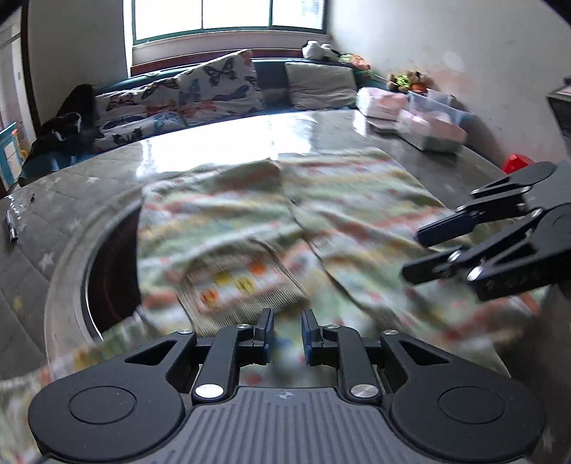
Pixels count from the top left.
Q1. Of the light green garment at column 271, row 221 and the shiny grey table at column 221, row 142, which sits deeper in the scene? Tell me briefly.
A1. The more distant is the shiny grey table.

Q2. What's the camera's distance to the spot at pixel column 377, row 99, in inches? Tell me briefly.
A2. Approximately 20.3 inches.

Q3. Camera-to-spot at pixel column 125, row 338 range, in inches? Tell me briefly.
A3. 5.8 inches, roughly.

Q4. What's the depth of the spot at pixel column 177, row 268 in this frame, in inches? Tell me briefly.
A4. I'd estimate 7.4 inches.

Q5. Tell me how far into the scene the spot at pixel column 316, row 97 sits, measured from the camera. [inches] Tell me briefly.
A5. 66.8 inches.

